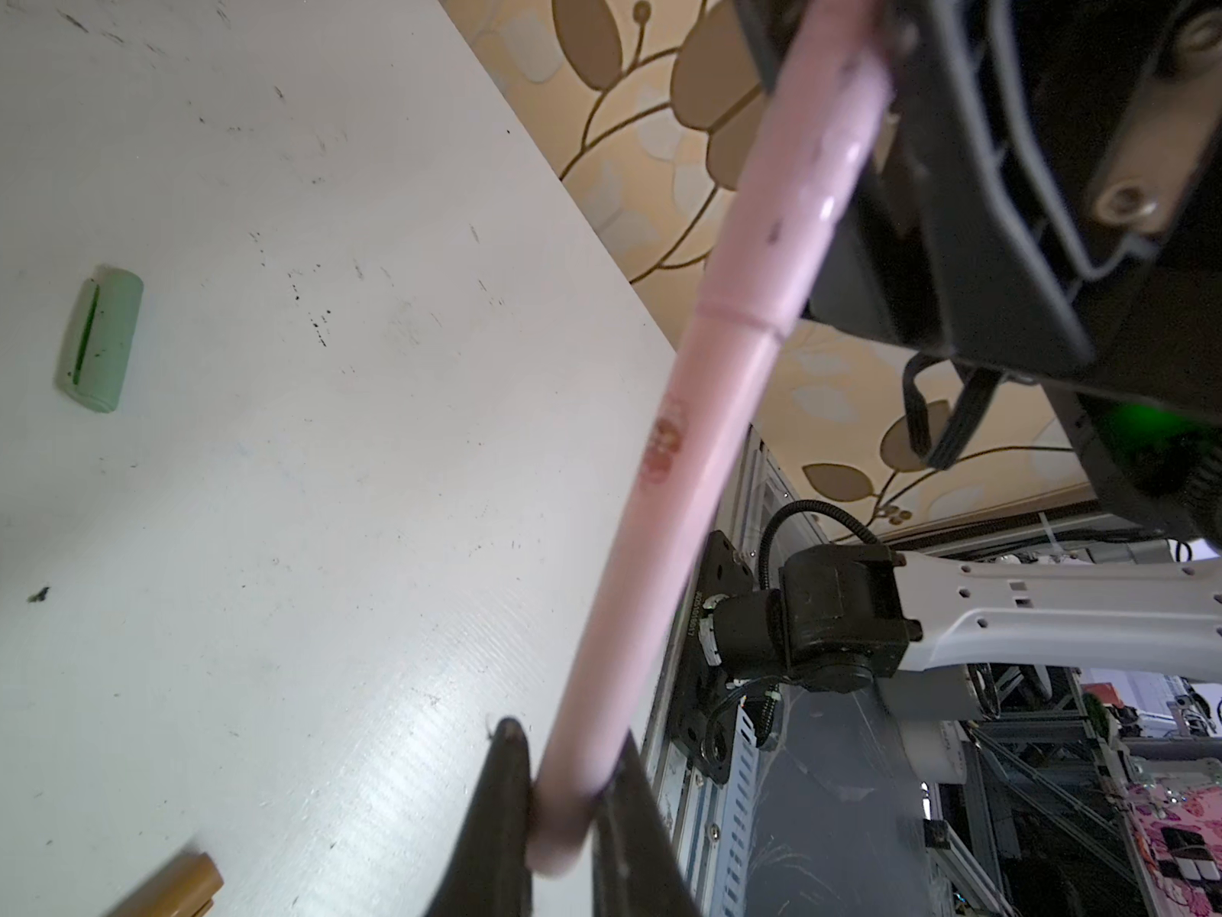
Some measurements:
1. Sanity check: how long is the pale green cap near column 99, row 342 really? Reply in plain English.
Estimated 58mm.
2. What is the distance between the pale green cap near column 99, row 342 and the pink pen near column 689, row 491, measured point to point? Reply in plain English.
Straight line: 247mm.
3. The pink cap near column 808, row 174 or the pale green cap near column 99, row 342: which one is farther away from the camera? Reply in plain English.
The more distant is the pale green cap.
